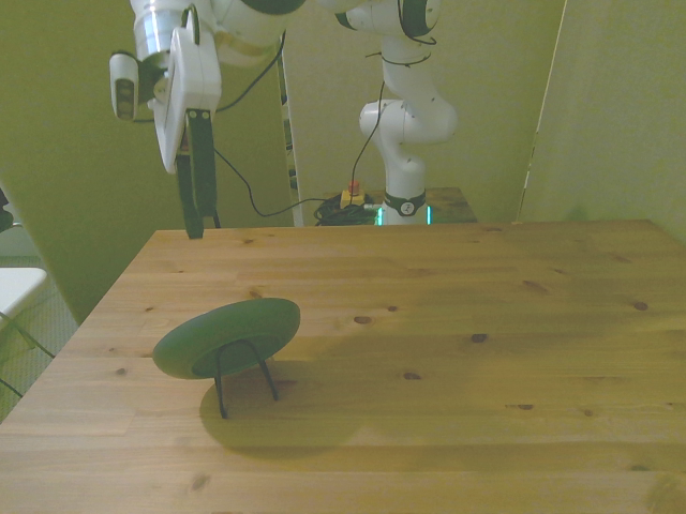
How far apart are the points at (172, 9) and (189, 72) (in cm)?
12.6
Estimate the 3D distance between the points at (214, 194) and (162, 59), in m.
0.159
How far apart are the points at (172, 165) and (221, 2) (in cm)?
19.5
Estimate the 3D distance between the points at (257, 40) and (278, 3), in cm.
6.5
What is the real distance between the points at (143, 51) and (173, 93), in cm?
6.6
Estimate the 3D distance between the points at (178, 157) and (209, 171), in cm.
10.5
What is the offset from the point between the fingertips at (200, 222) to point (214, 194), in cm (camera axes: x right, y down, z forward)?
2.6, -2.4, -3.6
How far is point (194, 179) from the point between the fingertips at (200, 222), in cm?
5.9
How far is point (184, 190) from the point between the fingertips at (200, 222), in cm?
6.2
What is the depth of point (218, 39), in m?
0.496
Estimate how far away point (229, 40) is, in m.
0.500
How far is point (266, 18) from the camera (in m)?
0.466
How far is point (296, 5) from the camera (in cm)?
45.7
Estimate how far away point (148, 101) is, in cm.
49.8
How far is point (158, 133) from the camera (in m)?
0.519
